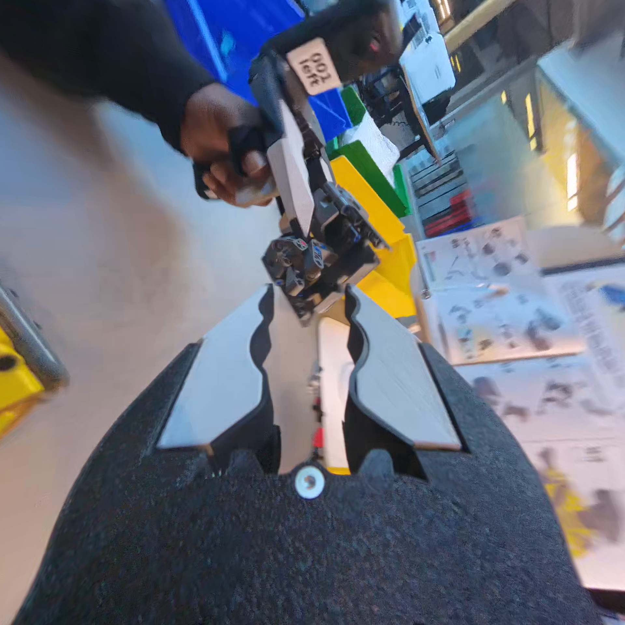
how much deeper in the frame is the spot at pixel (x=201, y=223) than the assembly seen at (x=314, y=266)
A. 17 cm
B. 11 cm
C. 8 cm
A. 17 cm
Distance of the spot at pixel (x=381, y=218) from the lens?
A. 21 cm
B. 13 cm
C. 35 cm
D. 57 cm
D. 57 cm
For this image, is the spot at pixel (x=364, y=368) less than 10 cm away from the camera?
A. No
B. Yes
B. Yes
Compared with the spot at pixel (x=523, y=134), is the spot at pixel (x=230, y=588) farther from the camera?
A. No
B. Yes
A. No
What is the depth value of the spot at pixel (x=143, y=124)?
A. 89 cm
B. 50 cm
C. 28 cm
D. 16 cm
C. 28 cm
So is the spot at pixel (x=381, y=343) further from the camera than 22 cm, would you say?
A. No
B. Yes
A. No
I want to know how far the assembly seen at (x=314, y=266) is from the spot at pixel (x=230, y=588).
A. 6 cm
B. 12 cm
B. 12 cm
